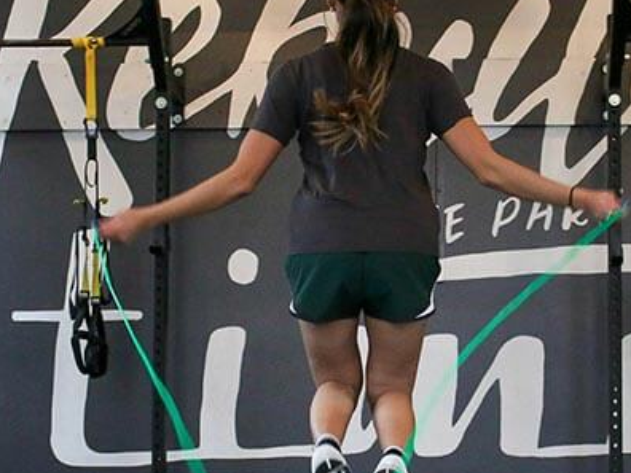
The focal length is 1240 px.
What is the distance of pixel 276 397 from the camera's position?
518 centimetres

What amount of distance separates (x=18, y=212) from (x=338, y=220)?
289cm

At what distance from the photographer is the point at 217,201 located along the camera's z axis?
2900 millimetres

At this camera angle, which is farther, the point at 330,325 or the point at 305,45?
the point at 305,45

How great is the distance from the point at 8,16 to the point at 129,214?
2.90 meters

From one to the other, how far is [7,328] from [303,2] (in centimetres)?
185

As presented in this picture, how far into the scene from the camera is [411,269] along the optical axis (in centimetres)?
282

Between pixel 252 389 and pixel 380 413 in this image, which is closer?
pixel 380 413

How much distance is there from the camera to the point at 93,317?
4746 millimetres

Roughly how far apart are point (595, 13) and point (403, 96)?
260 cm

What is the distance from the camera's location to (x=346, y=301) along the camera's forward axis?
2.87 m

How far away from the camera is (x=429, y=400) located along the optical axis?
16.5 feet

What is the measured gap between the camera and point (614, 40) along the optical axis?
4.73 meters

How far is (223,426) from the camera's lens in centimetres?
518

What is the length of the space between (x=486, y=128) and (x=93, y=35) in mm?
1721

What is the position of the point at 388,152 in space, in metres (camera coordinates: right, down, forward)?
(0.16, -0.19, 2.83)

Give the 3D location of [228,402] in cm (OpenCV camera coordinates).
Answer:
(-36, 69, 519)

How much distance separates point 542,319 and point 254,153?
8.15ft

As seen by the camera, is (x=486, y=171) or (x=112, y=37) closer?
(x=486, y=171)

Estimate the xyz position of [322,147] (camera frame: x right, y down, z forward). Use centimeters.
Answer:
(2, -20, 286)

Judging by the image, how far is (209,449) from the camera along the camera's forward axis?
5.17m
